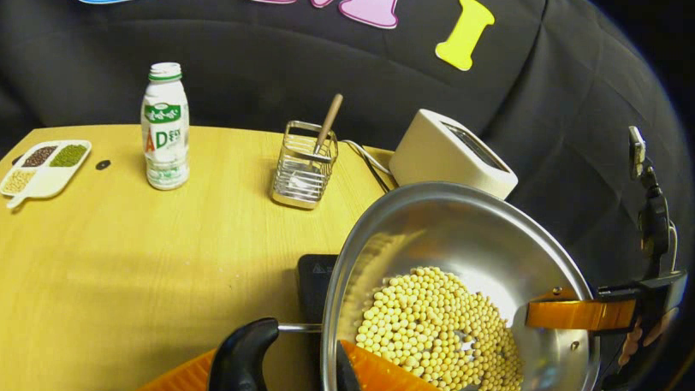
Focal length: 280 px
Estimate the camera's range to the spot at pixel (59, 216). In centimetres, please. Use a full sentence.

The estimated depth of the spot at pixel (59, 216) from the camera is 21.0 cm.

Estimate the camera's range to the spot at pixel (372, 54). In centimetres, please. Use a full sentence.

The estimated depth of the spot at pixel (372, 54) from the camera is 58.3 cm.

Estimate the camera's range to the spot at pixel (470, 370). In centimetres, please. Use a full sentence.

The estimated depth of the spot at pixel (470, 370) from the camera is 17.4 cm.

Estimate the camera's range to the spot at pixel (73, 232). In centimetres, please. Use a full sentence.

The estimated depth of the spot at pixel (73, 232) from the camera is 20.8 cm.

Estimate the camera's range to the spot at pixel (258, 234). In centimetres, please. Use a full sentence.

The estimated depth of the spot at pixel (258, 234) from the camera is 33.1 cm.

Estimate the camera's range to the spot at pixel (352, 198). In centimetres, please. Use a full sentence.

The estimated depth of the spot at pixel (352, 198) from the camera is 45.6 cm.

